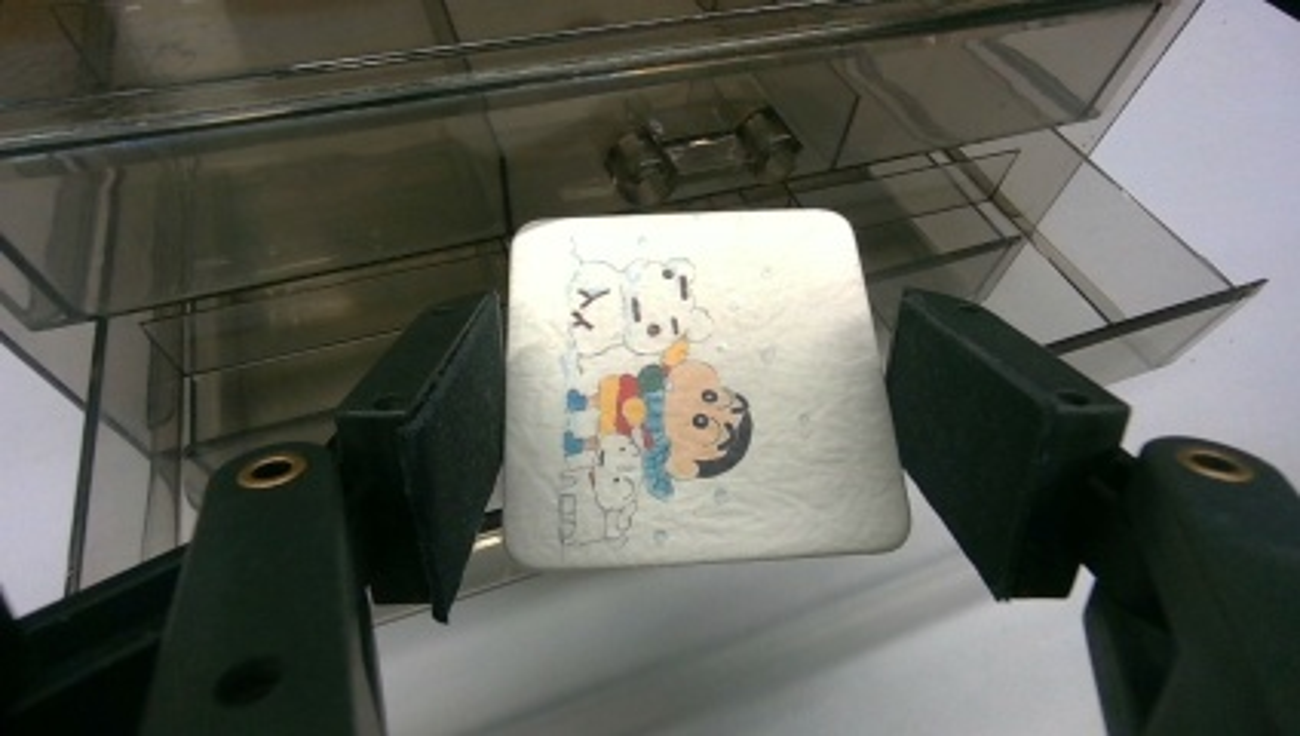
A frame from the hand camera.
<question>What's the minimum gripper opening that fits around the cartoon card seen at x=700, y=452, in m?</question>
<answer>Just about 0.056 metres.</answer>
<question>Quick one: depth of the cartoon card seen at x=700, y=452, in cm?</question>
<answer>Close to 9.3 centimetres.</answer>
